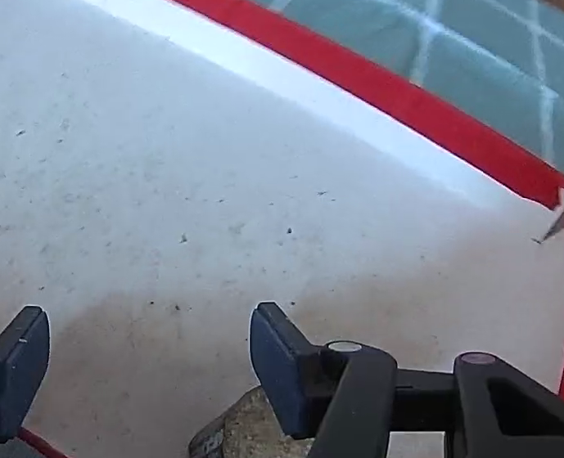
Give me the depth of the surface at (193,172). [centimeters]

22.4 cm

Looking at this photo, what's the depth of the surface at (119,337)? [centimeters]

17.6 cm

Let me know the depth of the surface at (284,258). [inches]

8.4 in

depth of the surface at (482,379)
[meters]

0.088 m

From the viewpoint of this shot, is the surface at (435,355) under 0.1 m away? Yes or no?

no

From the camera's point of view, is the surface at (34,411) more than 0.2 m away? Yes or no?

no

